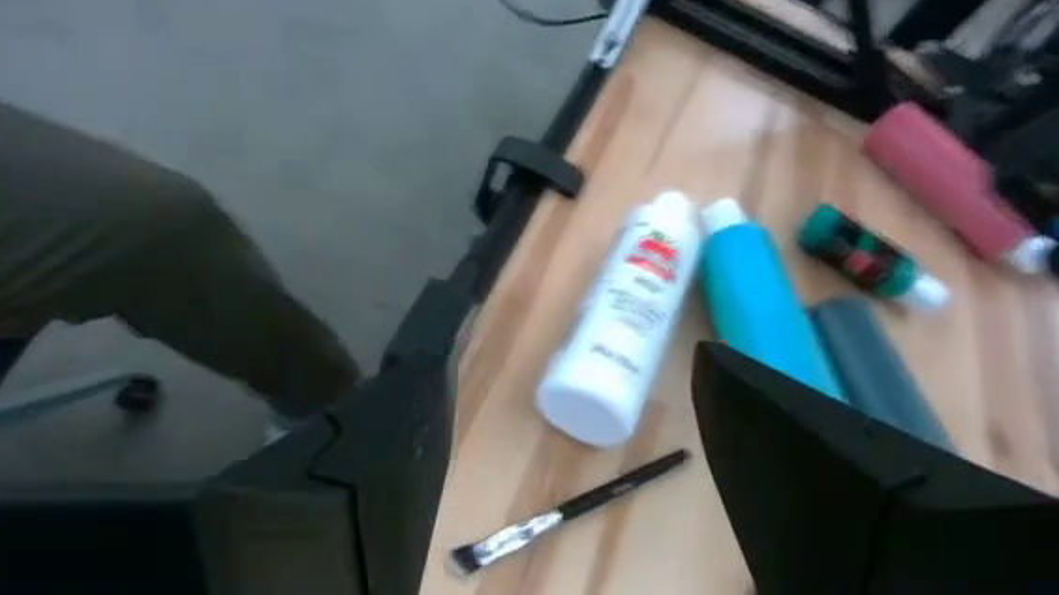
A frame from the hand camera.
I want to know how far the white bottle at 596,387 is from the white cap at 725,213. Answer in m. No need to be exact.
0.16 meters
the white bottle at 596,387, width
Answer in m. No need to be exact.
0.05 meters
